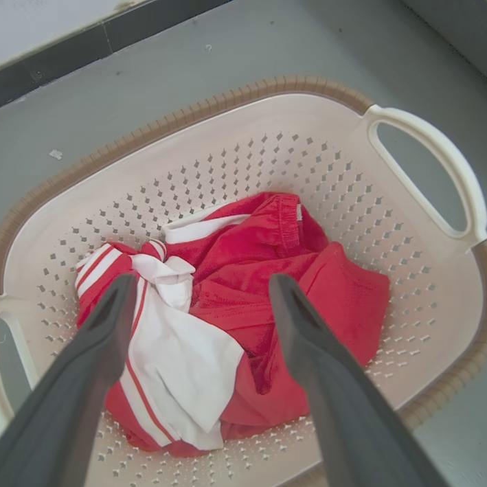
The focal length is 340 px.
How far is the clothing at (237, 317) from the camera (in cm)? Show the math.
Physical size: about 19.6 cm
Opposite edges: (200, 211), (276, 424)
Size in the image = sqrt((276 - 200)^2 + (424 - 211)^2) = 226 px
Depth = focal length * physical size / size in the image = 340 * 19.6 / 226 = 29.5 cm
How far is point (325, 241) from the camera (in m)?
0.320
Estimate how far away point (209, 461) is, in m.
0.231
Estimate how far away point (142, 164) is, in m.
0.245
